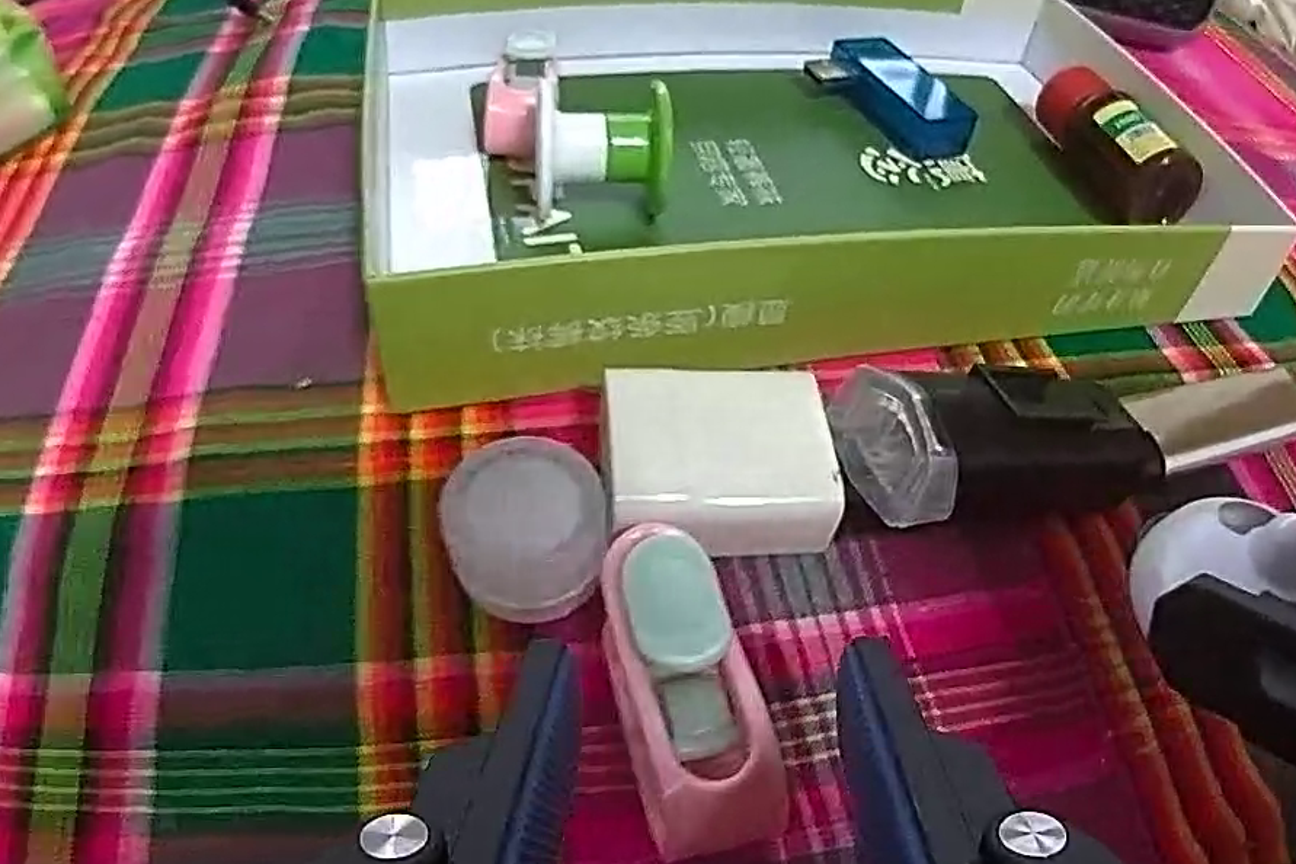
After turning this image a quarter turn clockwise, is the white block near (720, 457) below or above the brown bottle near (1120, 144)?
Above
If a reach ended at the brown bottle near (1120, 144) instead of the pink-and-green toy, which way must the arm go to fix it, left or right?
Left
